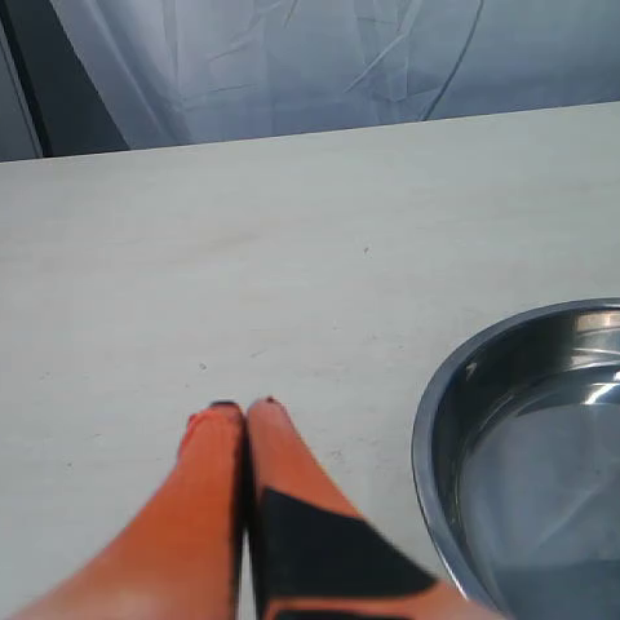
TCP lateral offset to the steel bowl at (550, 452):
Right: 15.7 centimeters.
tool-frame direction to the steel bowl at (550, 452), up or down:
Down.
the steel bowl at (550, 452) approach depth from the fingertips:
17.3 centimeters.
